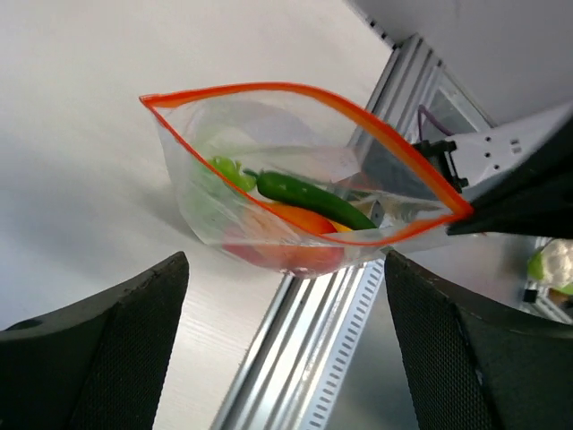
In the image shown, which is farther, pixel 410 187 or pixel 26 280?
pixel 26 280

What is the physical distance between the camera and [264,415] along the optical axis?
0.442 metres

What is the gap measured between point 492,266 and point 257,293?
20.13 inches

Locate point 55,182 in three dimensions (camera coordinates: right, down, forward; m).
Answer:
(-0.242, -0.037, 0.359)

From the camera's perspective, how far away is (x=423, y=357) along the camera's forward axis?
0.356ft

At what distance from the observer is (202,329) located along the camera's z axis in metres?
0.416

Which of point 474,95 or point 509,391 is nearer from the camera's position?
point 509,391

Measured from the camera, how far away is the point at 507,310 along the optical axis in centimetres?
8.7

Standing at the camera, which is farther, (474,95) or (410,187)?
(474,95)

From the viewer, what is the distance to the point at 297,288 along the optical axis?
18.95 inches

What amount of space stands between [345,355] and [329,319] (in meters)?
0.060

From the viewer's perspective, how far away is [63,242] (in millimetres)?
358

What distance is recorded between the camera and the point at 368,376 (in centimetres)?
52.3

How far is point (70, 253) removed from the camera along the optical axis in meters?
0.360

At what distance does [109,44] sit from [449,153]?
1.353ft

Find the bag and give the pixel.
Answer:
[269, 179]

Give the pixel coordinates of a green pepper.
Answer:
(313,199)

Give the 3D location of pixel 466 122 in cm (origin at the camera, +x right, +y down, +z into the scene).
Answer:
(35.4, -19.1, 69.3)

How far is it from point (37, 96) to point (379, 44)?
1.681ft
